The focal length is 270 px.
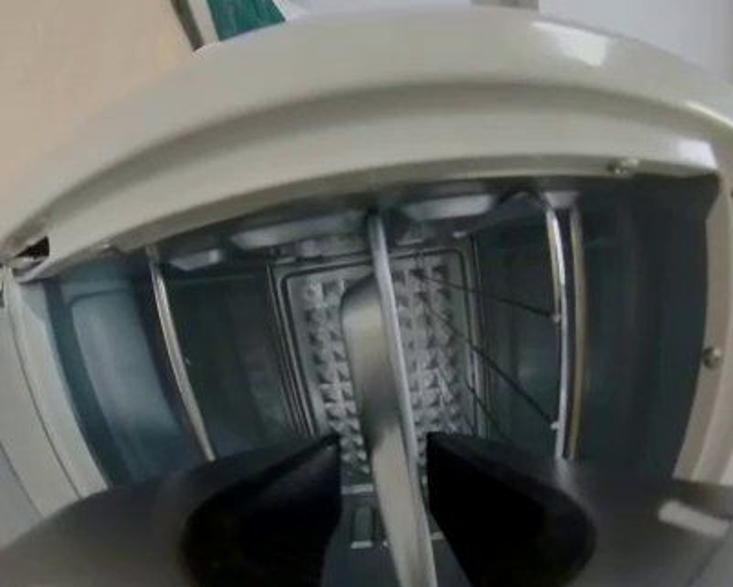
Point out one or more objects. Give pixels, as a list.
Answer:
- wire rack (503, 328)
- baking tray (377, 359)

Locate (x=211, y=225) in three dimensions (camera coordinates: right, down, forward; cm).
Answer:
(-4.4, -1.9, 7.2)

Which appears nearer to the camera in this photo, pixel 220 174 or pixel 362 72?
pixel 362 72

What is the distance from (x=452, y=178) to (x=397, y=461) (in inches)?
3.78

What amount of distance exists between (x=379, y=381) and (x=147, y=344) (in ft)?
0.32

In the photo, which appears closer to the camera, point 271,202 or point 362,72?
point 362,72

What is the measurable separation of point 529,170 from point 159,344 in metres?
0.15

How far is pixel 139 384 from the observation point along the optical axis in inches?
3.61

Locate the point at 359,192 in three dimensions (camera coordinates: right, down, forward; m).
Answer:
(-0.002, -0.025, 0.067)

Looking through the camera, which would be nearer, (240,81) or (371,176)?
(240,81)

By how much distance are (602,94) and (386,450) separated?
0.12 metres

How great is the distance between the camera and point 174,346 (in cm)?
10.7

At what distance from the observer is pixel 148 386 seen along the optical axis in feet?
0.32

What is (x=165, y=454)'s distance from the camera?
94 mm

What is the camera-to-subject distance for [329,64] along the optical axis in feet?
0.11

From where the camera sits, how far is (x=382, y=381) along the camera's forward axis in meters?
0.09

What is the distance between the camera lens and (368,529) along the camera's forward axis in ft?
0.83

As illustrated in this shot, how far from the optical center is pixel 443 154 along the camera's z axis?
5.1 centimetres
